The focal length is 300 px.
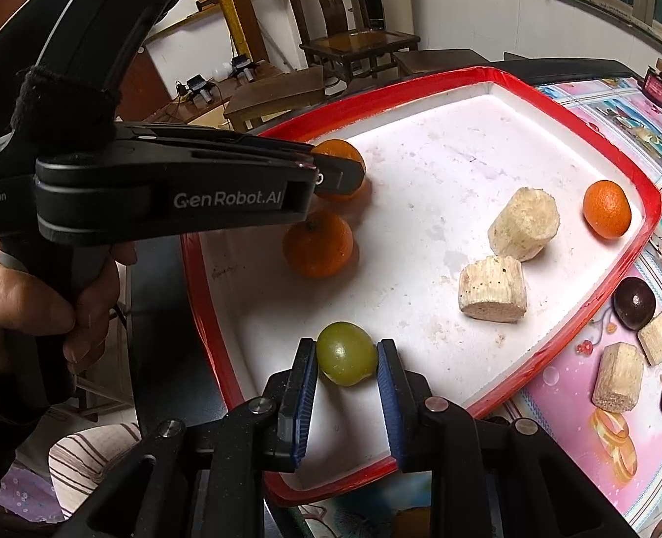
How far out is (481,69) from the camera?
0.708ft

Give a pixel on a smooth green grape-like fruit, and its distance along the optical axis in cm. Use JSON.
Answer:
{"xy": [346, 359], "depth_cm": 11.2}

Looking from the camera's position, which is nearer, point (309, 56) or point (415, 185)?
point (415, 185)

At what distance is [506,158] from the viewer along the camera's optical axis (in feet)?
0.598

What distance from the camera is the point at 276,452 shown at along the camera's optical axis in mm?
66

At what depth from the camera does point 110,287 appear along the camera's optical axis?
10.0cm

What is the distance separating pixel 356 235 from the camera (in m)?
0.168

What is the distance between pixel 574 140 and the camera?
6.82 inches

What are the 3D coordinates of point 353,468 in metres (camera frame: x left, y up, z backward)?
(-0.008, -0.083, -0.106)

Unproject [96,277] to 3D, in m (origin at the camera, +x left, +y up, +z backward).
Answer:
(0.094, -0.003, -0.094)

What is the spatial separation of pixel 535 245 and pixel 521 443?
9.6 cm

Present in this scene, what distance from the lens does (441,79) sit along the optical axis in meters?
0.215

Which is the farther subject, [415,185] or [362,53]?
[362,53]

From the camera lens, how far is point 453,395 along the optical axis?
4.55 inches

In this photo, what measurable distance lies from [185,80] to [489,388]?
2.041m

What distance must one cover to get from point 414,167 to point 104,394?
1309 mm

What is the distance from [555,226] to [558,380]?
74mm
